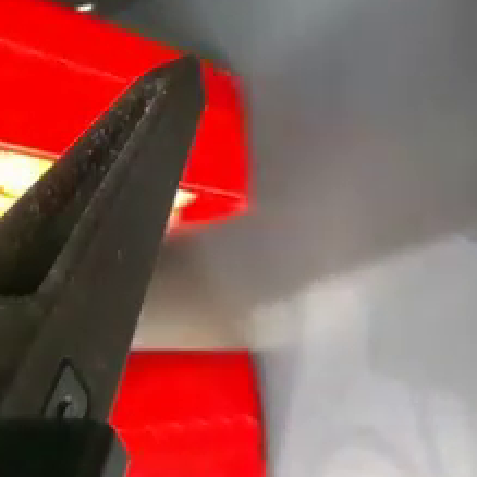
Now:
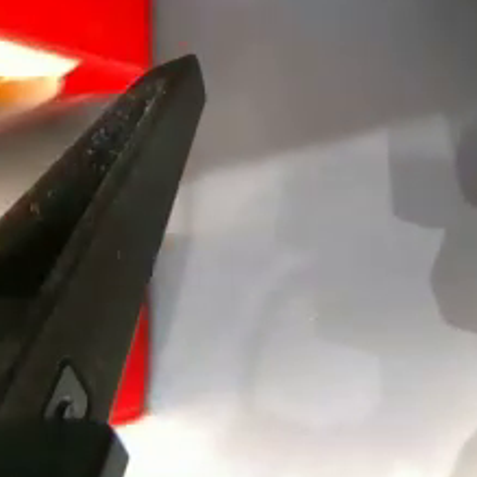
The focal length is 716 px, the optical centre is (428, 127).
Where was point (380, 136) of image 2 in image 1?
[461, 230]
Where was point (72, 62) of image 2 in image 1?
[183, 189]
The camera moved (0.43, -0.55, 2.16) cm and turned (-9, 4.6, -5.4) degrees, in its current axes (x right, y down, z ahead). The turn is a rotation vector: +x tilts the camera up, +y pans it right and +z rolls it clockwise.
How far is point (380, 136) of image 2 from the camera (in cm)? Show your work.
In image 1: (461, 230)
Lens distortion: small
Without the rotation = (461, 230) rotated by (9, -4.6, 5.4) degrees = (399, 117)
Shift in x = 399 − 380 = 19 px
Pixels from centre = 399 − 428 = -29 px
Depth = (focal length × move right − pixels from centre × move ahead) / shift = (716 × 0.43 − (-29) × 2.16) / 19 = (307.88 − (-62.64)) / 19 = 370.52 / 19 = 19.5 cm
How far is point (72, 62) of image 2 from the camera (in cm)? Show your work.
In image 1: (183, 189)
Lens distortion: small
Without the rotation = (183, 189) rotated by (9, -4.6, 5.4) degrees = (117, 50)
Shift in x = 117 − 72 = 45 px
Pixels from centre = 117 − 428 = -311 px
Depth = (focal length × move right − pixels from centre × move ahead) / shift = (716 × 0.43 − (-311) × 2.16) / 45 = (307.88 − (-671.76)) / 45 = 979.64 / 45 = 21.8 cm
